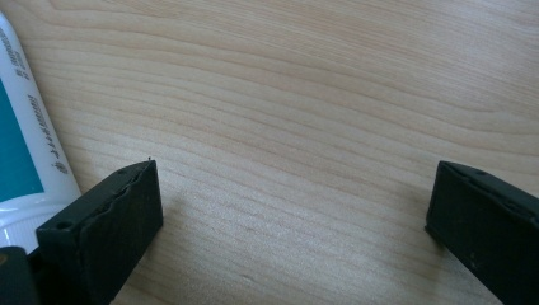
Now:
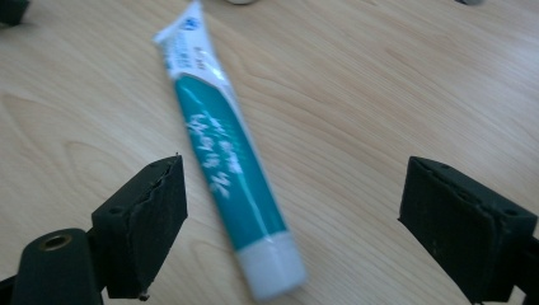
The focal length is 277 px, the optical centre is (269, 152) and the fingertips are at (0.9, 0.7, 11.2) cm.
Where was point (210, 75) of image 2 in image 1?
out of view
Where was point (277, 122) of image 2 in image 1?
[95, 57]
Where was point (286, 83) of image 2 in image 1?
[111, 7]
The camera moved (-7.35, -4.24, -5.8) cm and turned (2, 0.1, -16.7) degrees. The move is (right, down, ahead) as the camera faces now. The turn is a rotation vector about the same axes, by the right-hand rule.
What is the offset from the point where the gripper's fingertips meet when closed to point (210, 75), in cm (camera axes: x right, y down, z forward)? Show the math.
In image 1: out of view, so can't triangulate
Depth by eye ≈ 17.5 cm
Right of the camera = (x - centre x) · depth / focal length = (210 - 269) · 17.5 / 277 = -3.7 cm
Down from the camera = (y - centre y) · depth / focal length = (75 - 152) · 17.5 / 277 = -4.9 cm
Offset = (right, down, depth) - fingertips = (-3.7, -4.9, 17.5) - (0.9, 0.7, 11.2) = (-4.6, -5.6, 6.3) cm
Between the fingers? no
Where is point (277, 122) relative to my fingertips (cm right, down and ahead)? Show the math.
In image 1: (95, 57)
Lens distortion: small
With the camera's turn undone = (95, 57) rotated by (-2, -0.1, 16.7) degrees = (130, 22)
Shift in x = 130 - 277 = -147 px
Pixels from centre = 130 - 269 = -139 px
Depth = (focal length · move right - pixels from centre · move ahead) / shift = (277 · (-7.35) - (-139) · (-5.8)) / (-147) = (-2035.95 - 806.2) / (-147) = -2842.15 / (-147) = 19.3 cm
Right of the camera = (x - centre x) · depth / focal length = (277 - 269) · 19.3 / 277 = 0.6 cm
Down from the camera = (y - centre y) · depth / focal length = (122 - 152) · 19.3 / 277 = -2.1 cm
Offset = (right, down, depth) - fingertips = (0.6, -2.1, 19.3) - (0.9, 0.7, 11.2) = (-0.3, -2.8, 8.1) cm
Between the fingers? no
